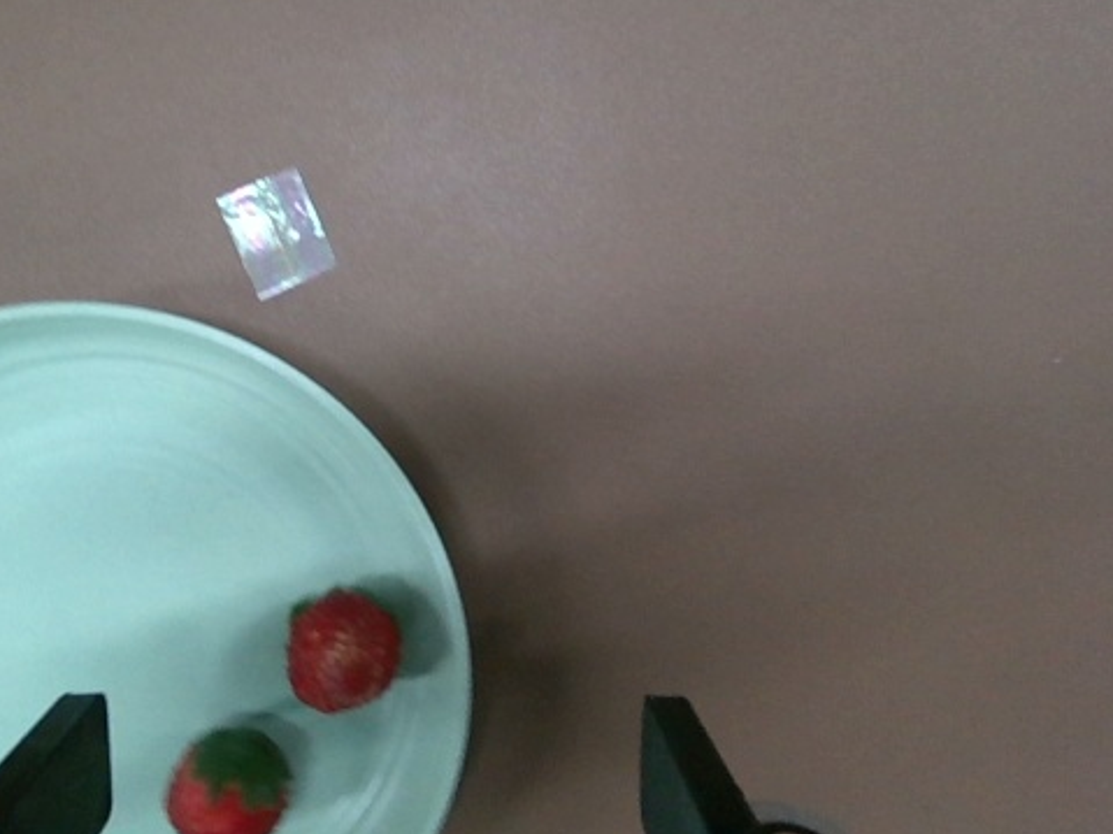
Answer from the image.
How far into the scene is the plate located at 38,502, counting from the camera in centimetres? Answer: 24.8
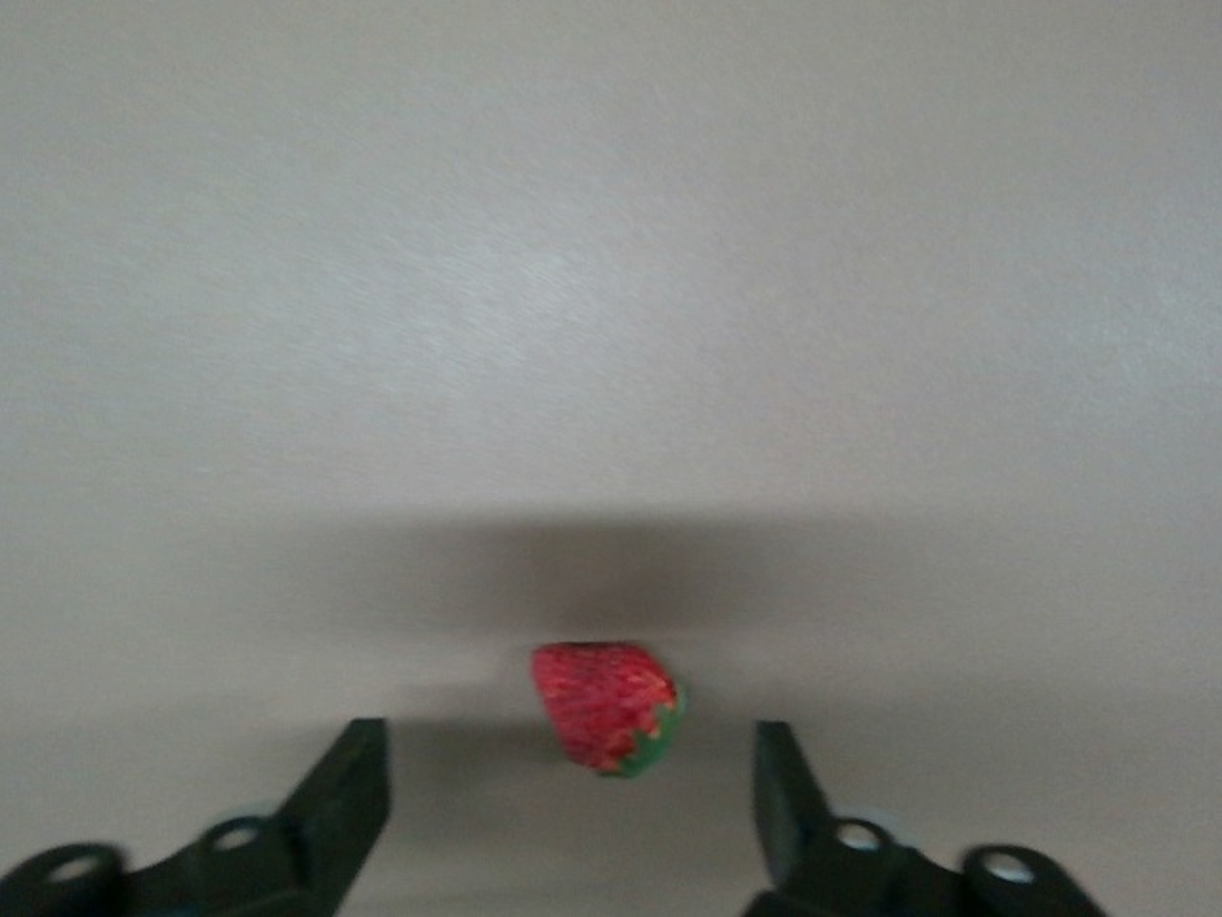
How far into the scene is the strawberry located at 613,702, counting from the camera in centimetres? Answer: 17.6
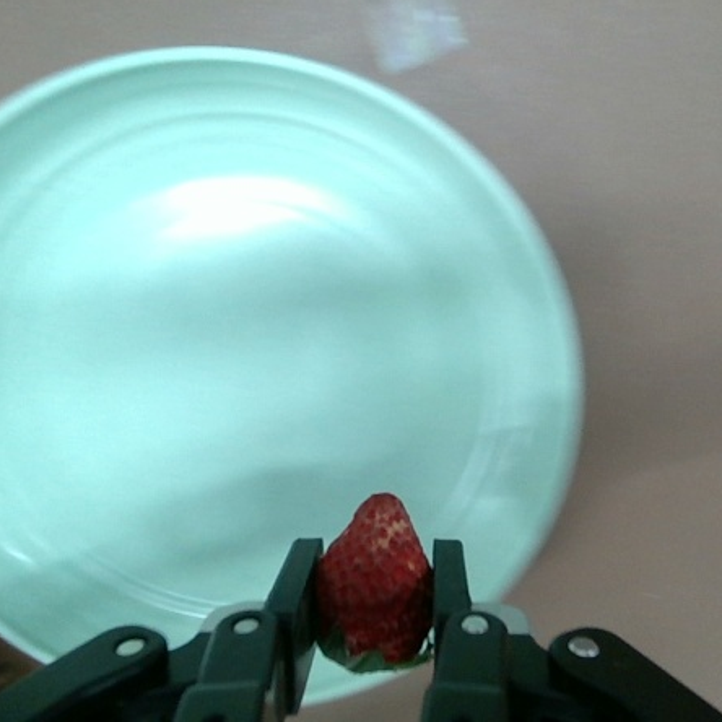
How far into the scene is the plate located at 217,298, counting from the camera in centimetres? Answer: 19.3
